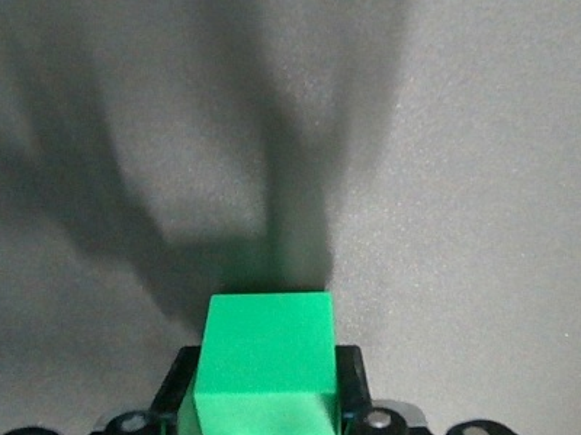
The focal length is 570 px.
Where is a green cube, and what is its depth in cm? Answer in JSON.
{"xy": [266, 402], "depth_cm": 13.1}
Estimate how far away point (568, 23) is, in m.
0.133
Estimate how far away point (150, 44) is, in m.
0.126
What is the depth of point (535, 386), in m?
0.211
